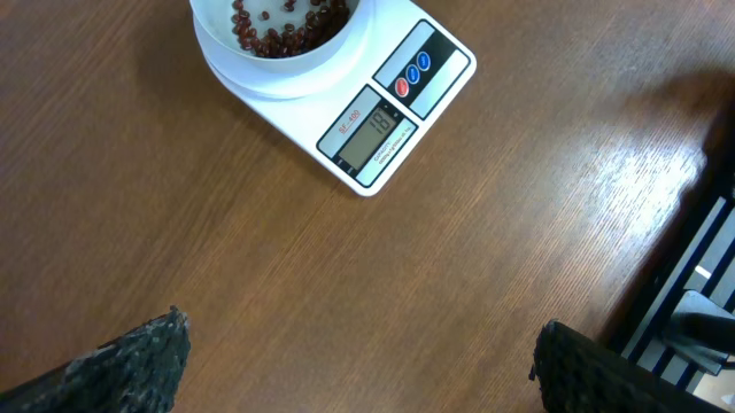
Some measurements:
**Question:** What is the current distance between the fingertips and the display? Answer in a sentence.
**Answer:** The fingertips are 22.6 cm from the display.

**Question:** What is the current distance between the fingertips and the scale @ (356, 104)? Answer in a sentence.
**Answer:** The fingertips are 23.8 cm from the scale.

